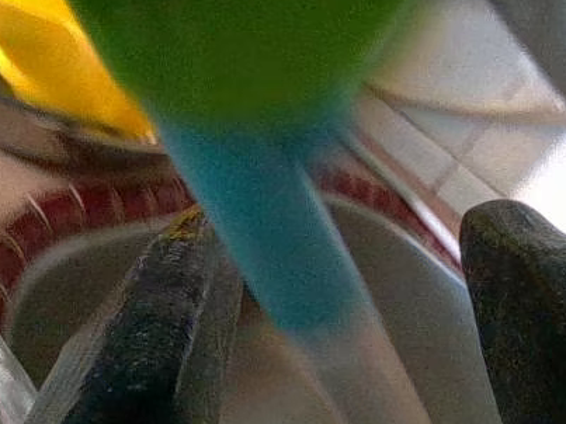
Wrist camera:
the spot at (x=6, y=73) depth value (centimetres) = 21.6
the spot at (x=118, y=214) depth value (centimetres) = 24.4
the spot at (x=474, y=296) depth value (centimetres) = 9.5
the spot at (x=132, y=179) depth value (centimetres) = 25.6
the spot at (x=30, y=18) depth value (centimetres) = 20.5
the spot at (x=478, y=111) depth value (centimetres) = 46.3
